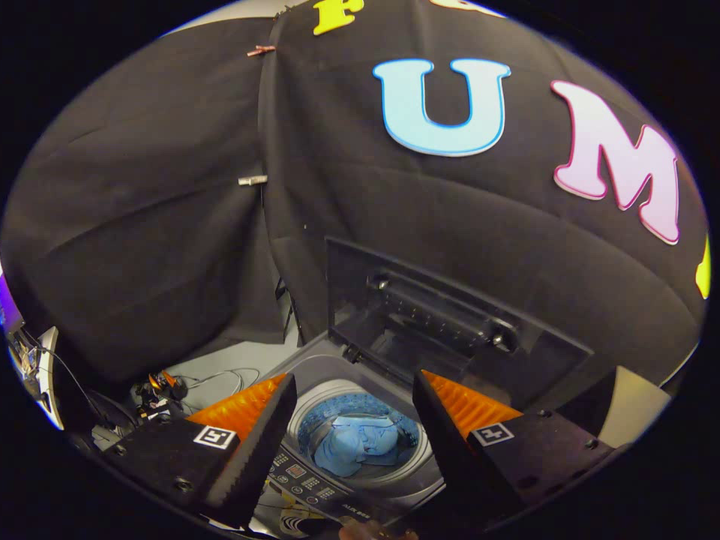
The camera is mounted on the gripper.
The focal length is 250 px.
Would the washing machine lid near (448, 315) be more than 40 centimeters from the camera in this shot? no
Would the surface at (362, 121) be more than 90 centimeters from the camera in this shot? no
Would the surface at (364, 224) be more than 40 centimeters from the camera in this shot? yes
Would the surface at (171, 263) be more than 40 centimeters from the camera in this shot? yes
Would the surface at (433, 259) be more than 30 centimeters from the camera in this shot? yes
Would the surface at (229, 152) be more than 100 centimeters from the camera in this shot? no
So how far away from us is the surface at (436, 382) in this picture? Roughly is fine. roughly 12 centimeters
